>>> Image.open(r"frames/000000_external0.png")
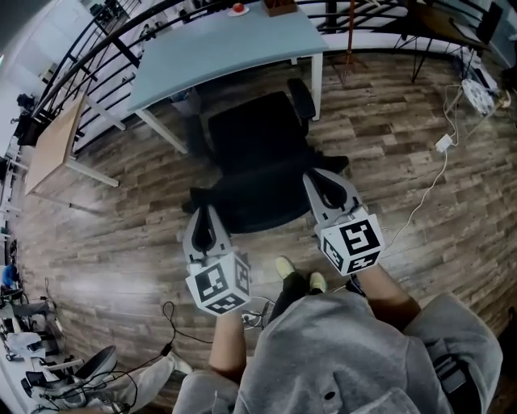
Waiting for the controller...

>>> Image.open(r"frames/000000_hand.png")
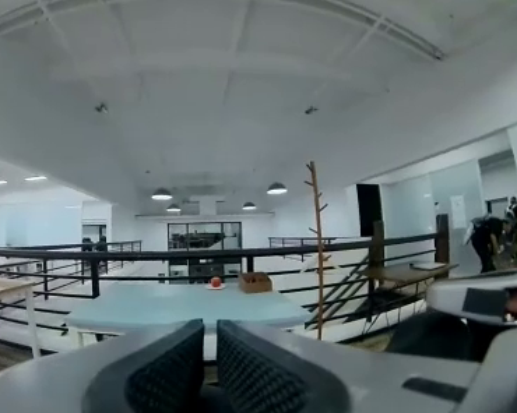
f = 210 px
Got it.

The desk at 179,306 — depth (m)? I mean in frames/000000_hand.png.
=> Approx. 1.14 metres.
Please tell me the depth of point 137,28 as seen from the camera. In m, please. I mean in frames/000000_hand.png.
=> Approx. 1.95 metres.
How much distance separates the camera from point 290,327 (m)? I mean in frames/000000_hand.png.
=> Approx. 0.99 metres.
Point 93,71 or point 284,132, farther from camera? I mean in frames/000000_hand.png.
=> Point 284,132.
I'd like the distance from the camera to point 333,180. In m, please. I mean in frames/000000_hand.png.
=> Approx. 5.68 metres.
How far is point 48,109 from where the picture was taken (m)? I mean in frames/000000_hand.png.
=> Approx. 2.12 metres.
